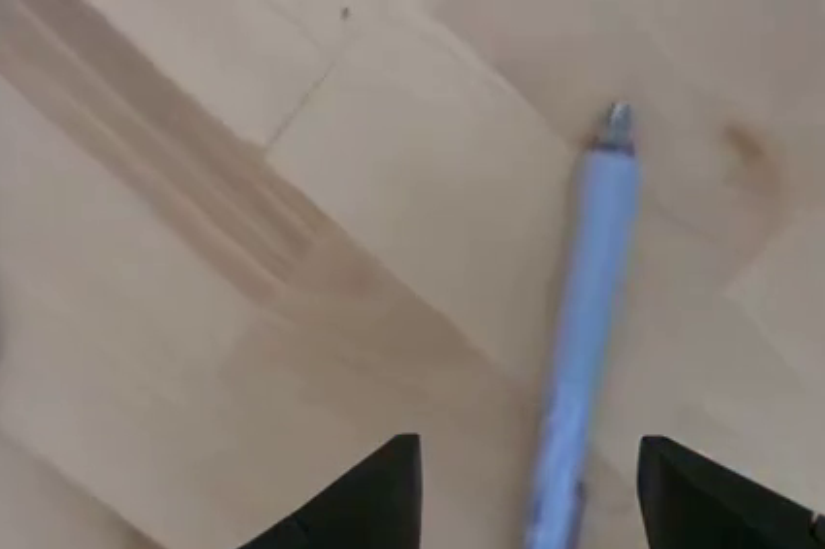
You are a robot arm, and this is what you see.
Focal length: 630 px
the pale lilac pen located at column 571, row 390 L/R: Right.
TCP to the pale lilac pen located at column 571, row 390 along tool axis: 3.6 cm.
